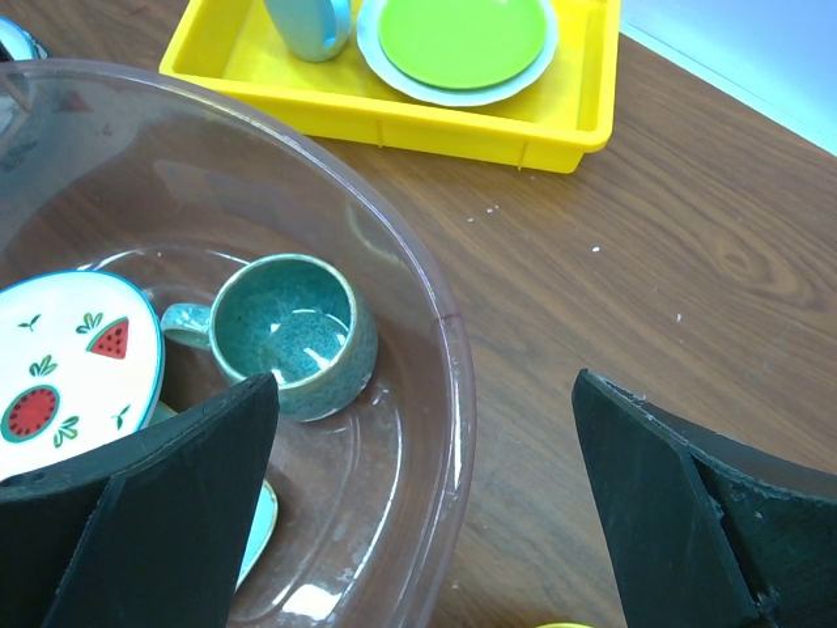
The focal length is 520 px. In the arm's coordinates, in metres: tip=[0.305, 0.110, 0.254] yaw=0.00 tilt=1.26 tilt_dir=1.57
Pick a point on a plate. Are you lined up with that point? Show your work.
Plate: at (463, 45)
Going straight down, the gripper lands at: (425, 471)
Error right in the image ≈ 0.033 m
Error up in the image ≈ 0.363 m
Image right, in the arm's axes = (cos(yaw), sin(yaw)) = (cos(0.00), sin(0.00)) = (1.000, 0.000)
Image up, in the arm's axes = (-sin(yaw), cos(yaw)) = (0.000, 1.000)
Move = error right × image right + error up × image up = 0.033 × (1.000, 0.000) + 0.363 × (0.000, 1.000) = (0.033, 0.363) m
Target = tip + move = (0.305, 0.110) + (0.033, 0.363) = (0.338, 0.473) m
Length of the move = √(0.033² + 0.363²) = 0.364 m
Lined up (within 0.02 m)? 0.364 ≥ 0.02, so no
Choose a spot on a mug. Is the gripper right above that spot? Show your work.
Mug: at (289, 319)
Going straight down, the gripper lands at: (425, 471)
Error right in the image ≈ -0.105 m
Error up in the image ≈ 0.110 m
Image right, in the arm's axes = (cos(yaw), sin(yaw)) = (cos(0.00), sin(0.00)) = (1.000, 0.000)
Image up, in the arm's axes = (-sin(yaw), cos(yaw)) = (0.000, 1.000)
Move = error right × image right + error up × image up = -0.105 × (1.000, 0.000) + 0.110 × (0.000, 1.000) = (-0.105, 0.110) m
Target = tip + move = (0.305, 0.110) + (-0.105, 0.110) = (0.200, 0.220) m
Length of the move = √((-0.105)² + 0.110²) = 0.152 m
Lined up (within 0.02 m)? 0.152 ≥ 0.02, so no
